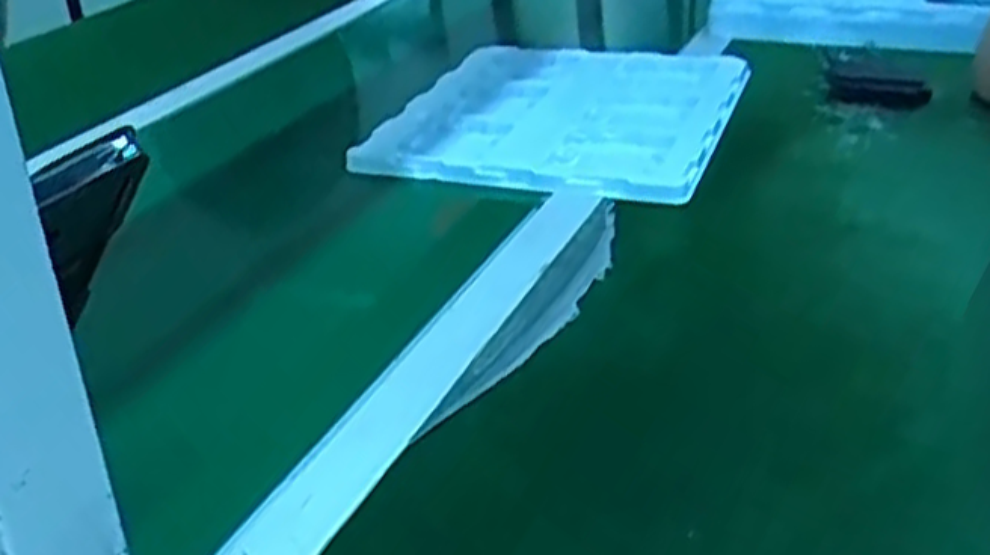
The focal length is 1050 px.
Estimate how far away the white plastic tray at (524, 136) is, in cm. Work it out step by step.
Edges: (349, 149), (710, 162)
Real span ≈ 30.7 cm
Span in pixels = √((710 - 349)² + (162 - 149)²) = 361 px
Depth = focal length · real span / span in pixels = 1050 · 30.7 / 361 = 89.3 cm
